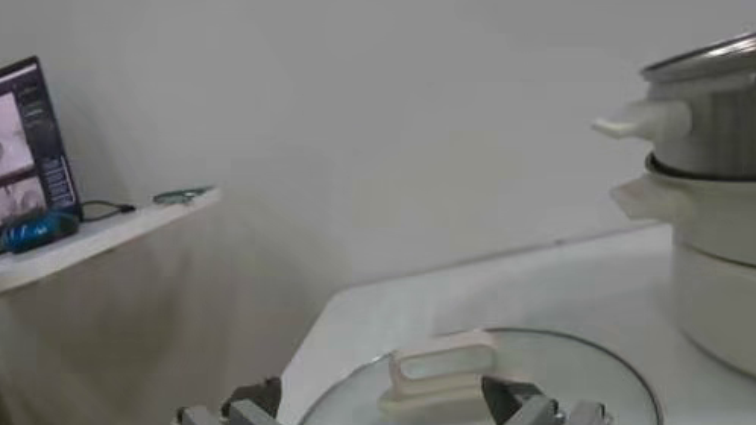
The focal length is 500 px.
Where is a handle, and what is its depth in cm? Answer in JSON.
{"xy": [658, 122], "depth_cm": 32.6}
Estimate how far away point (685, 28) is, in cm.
60.0
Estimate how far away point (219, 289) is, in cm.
87.3
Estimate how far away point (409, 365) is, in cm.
44.2
